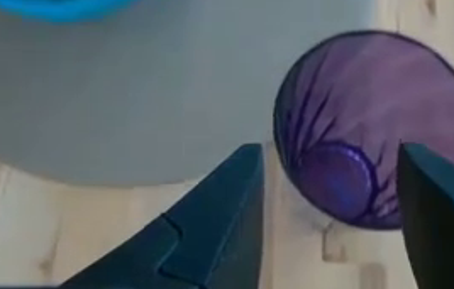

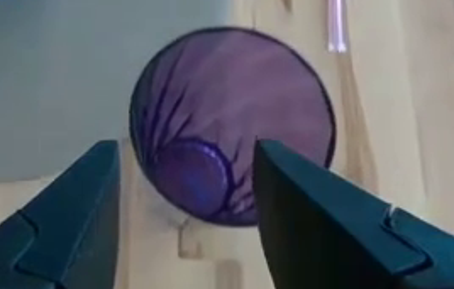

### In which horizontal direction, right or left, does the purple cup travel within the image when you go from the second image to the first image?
right

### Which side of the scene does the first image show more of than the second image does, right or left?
left

